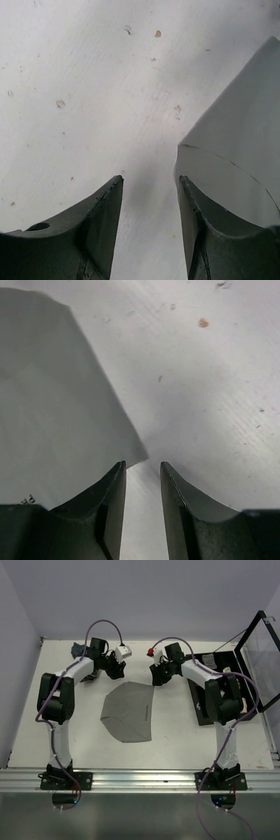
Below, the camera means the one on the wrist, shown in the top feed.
**How long is a straight line from the fingertips to the underwear at 276,140? Use cm. Roughly is fine.**
12

